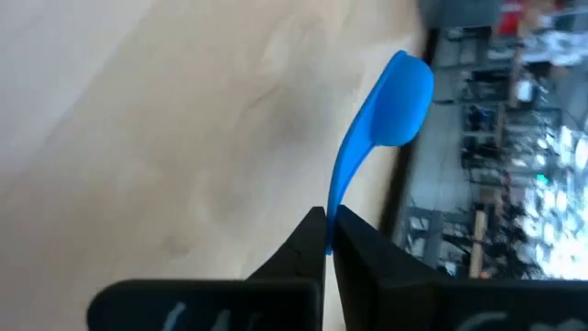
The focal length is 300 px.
How far off is the light blue cup located at (x=390, y=96) from whoever took this picture? Report lengths in inches.
That's 5 inches.
Quick one: the surface at (x=52, y=129) or the surface at (x=411, y=110), which is farther out from the camera?
The surface at (x=411, y=110) is the farther one.
Quick sanity check: the surface at (x=66, y=237) more than 1 inch out from the camera? (Y/N)
Y
Tell me the distance between the camera and the surface at (x=43, y=99). Report lengths in inches.
Around 3 inches.
What is the depth value of the surface at (x=292, y=126)? Report lengths in inches.
Roughly 7 inches from the viewpoint.
How far from the surface at (x=112, y=260) is the light blue cup located at (x=390, y=96)? Report lengths in inches.
Roughly 5 inches in a straight line.
How far away does the surface at (x=112, y=260) sit from the point where this was shot? Report lengths in inches.
Approximately 4 inches.
Are the camera and the surface at (x=112, y=109) less than 2 inches apart? (Y/N)
N
